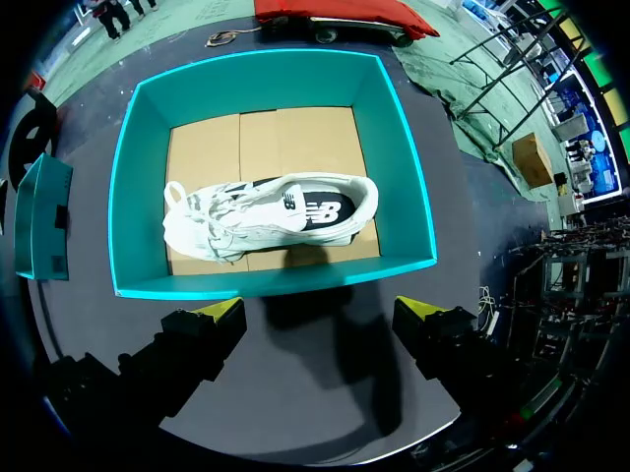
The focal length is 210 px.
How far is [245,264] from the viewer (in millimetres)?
296

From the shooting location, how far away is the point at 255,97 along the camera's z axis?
0.29 meters

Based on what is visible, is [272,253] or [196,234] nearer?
[196,234]

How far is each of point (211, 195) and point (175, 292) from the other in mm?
130

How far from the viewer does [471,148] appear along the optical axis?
1411mm

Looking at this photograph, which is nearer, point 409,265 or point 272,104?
point 409,265

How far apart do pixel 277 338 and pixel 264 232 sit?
193mm

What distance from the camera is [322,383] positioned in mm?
296

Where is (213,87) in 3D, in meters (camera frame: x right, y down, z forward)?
(-0.163, -0.214, 0.236)

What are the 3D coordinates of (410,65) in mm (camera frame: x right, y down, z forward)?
(876, -1548, 1413)

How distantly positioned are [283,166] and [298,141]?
5.4 centimetres

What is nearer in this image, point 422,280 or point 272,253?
point 272,253

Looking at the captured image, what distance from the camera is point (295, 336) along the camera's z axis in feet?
0.98

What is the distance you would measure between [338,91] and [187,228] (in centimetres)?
31.9

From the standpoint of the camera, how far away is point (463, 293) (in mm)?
364

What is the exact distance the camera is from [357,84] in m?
0.29

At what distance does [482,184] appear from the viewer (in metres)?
1.39
